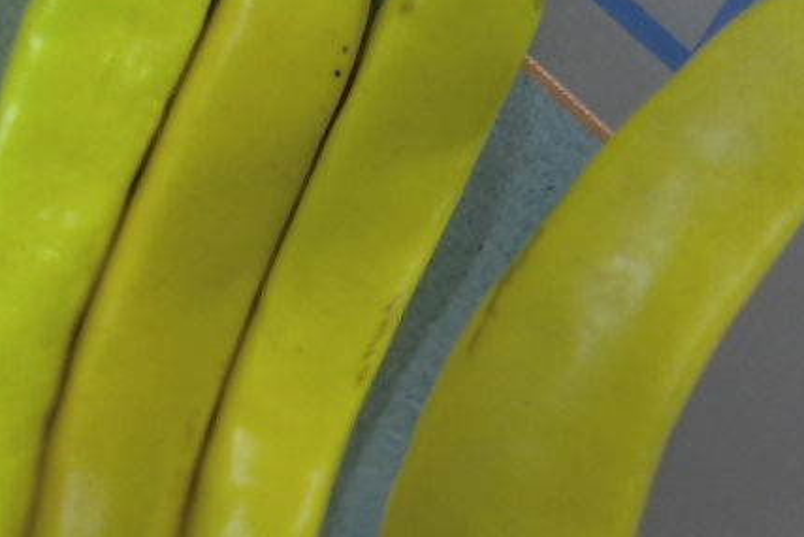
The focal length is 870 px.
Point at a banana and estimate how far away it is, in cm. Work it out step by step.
Location: (567, 379)
Opposite edges: (536, 237), (719, 336)
Size in the image = sqrt((719 - 536)**2 + (336 - 237)**2) = 208 px
Real size ~ 3.0 cm
Depth = focal length * real size / size in the image = 870 * 3.0 / 208 = 12.5 cm
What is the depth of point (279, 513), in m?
0.20
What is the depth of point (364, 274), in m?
0.21
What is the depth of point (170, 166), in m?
0.20
